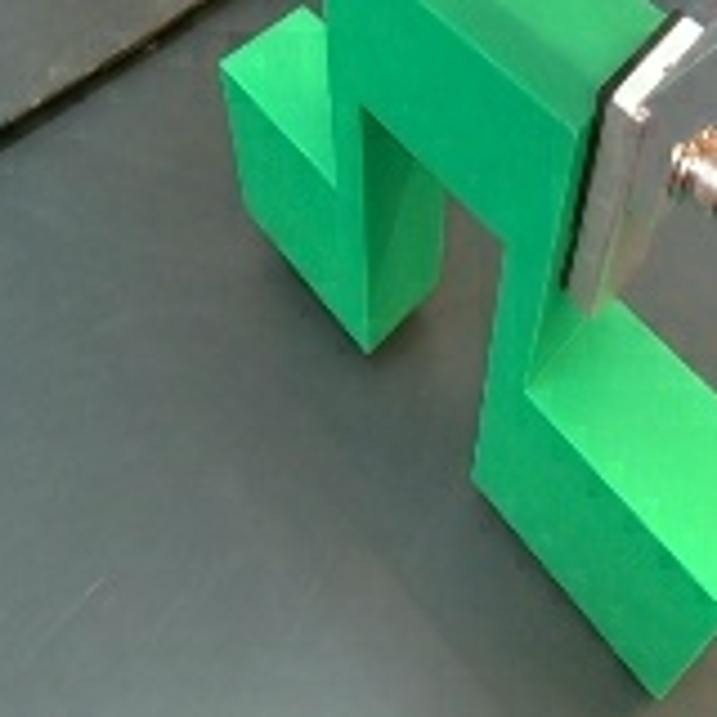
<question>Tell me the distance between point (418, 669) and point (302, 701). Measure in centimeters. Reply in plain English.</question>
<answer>The actual distance between point (418, 669) and point (302, 701) is close to 2.8 centimeters.</answer>
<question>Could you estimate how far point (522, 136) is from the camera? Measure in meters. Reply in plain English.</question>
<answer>Seen from the camera, point (522, 136) lies at a depth of 0.120 meters.</answer>
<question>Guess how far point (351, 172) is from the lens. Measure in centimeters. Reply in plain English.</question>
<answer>The distance between the lens and point (351, 172) is 17.7 centimeters.</answer>
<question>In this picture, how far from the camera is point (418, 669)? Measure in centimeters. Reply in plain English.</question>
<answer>From the lens, point (418, 669) is about 17.3 centimeters away.</answer>
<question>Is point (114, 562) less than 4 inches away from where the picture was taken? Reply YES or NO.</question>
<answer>NO.</answer>
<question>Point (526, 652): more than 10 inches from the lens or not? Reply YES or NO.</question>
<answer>NO.</answer>
